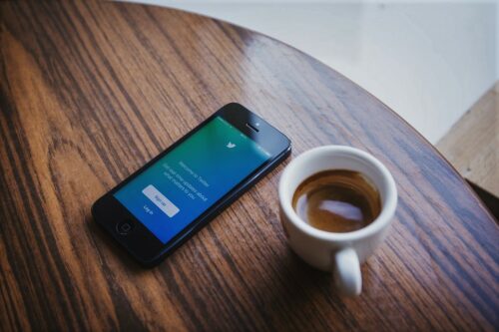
### Compare the depth of the blue gradient screen at x=192, y=178 and the coffee cup at x=328, y=241. Which is farther?
the blue gradient screen

### How much distance lies between the cup rim at x=340, y=235 and the black smartphone at x=190, y=182, point to point? (in centimetres)
11.5 cm

### Quick check: width of the coffee cup at x=328, y=241? (in centimetres)
5.9 cm

### What's the camera depth reading for the black smartphone at x=190, y=182? (in centimetres)
46.9 cm

